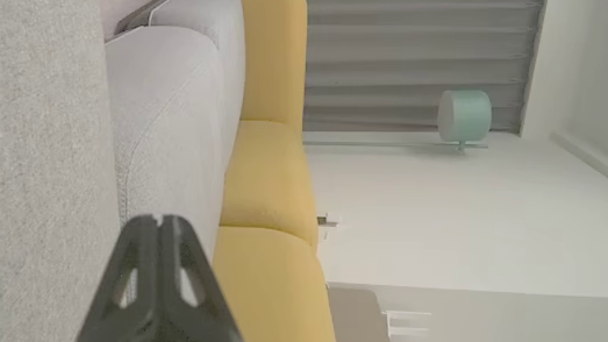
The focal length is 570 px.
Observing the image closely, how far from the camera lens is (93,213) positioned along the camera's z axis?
0.348 meters

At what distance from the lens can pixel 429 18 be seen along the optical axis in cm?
360.3

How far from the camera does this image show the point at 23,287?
23.3cm

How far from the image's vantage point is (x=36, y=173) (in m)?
0.251
